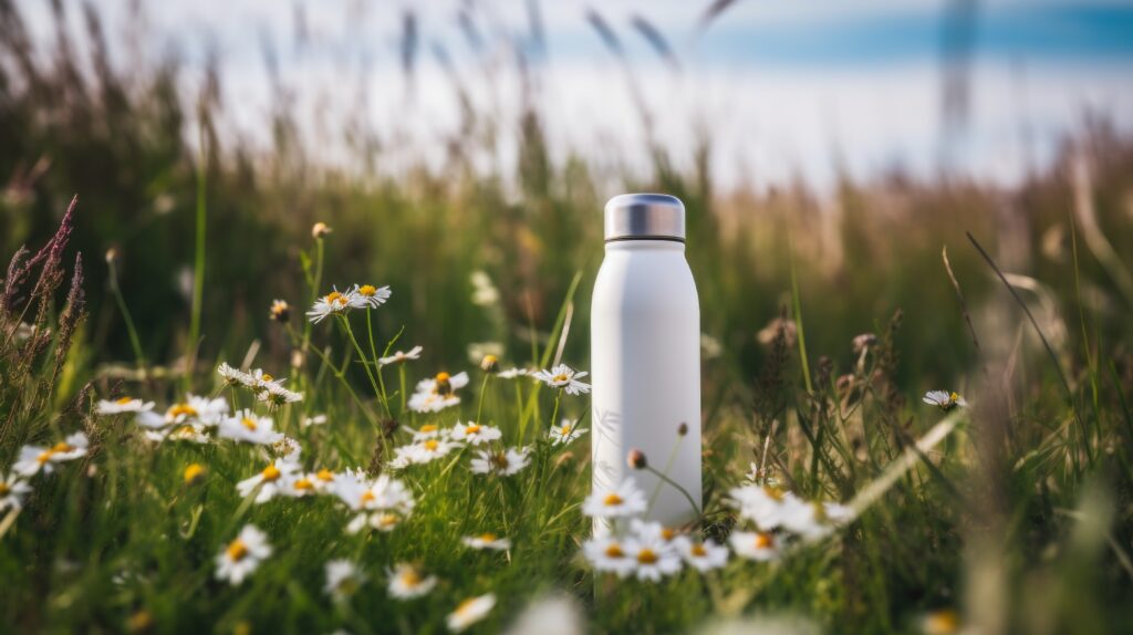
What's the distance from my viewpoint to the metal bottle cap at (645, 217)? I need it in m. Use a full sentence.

The metal bottle cap at (645, 217) appears at a camera distance of 0.813 m.

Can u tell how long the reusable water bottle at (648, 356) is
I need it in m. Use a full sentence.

The span of the reusable water bottle at (648, 356) along its longest direction is 0.214 m.

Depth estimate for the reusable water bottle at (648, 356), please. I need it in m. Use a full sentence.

The photo places the reusable water bottle at (648, 356) at a depth of 0.811 m.

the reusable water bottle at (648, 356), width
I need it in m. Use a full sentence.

For the reusable water bottle at (648, 356), the width is 0.072 m.

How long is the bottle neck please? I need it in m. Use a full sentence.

The real-world length of the bottle neck comes to approximately 0.051 m.

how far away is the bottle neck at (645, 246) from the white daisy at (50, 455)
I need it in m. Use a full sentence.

Taking depth into account, the white daisy at (50, 455) and the bottle neck at (645, 246) are 0.389 m apart.

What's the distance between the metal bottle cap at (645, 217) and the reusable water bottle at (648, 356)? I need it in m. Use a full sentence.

Measured point to point, the metal bottle cap at (645, 217) and the reusable water bottle at (648, 356) are 0.091 m apart.

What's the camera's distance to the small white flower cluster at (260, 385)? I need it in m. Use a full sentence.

The depth of the small white flower cluster at (260, 385) is 0.845 m.

